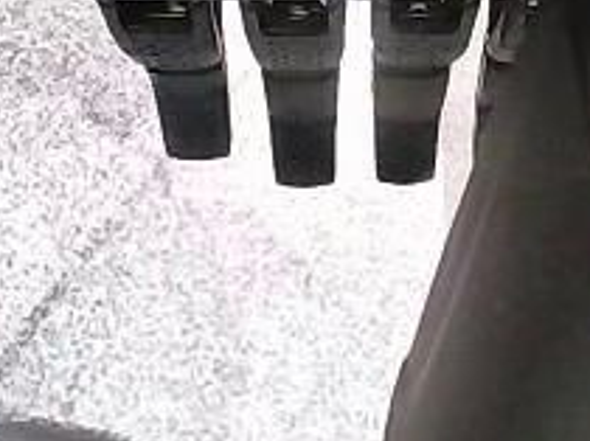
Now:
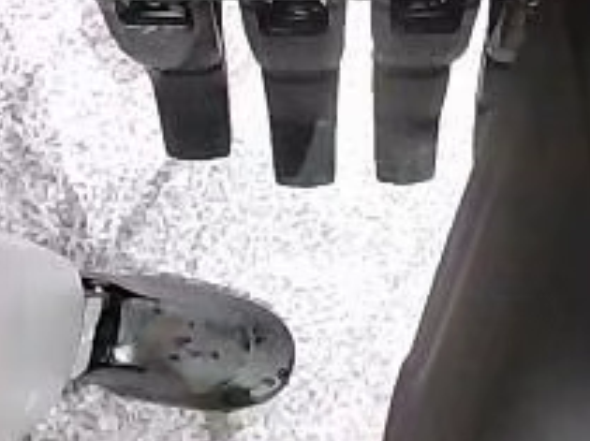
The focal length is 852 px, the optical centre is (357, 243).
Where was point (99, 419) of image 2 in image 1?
out of view
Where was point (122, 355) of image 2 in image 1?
out of view
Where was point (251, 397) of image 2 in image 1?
out of view
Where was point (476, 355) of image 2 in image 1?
on the gripper
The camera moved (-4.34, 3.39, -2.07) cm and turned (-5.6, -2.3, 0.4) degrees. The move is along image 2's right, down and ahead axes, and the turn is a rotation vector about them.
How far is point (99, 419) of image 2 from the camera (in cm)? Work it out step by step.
In image 1: out of view, so can't triangulate
Estimated depth ≈ 49.1 cm
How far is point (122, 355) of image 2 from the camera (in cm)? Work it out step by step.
In image 1: out of view, so can't triangulate
Estimated depth ≈ 45.8 cm
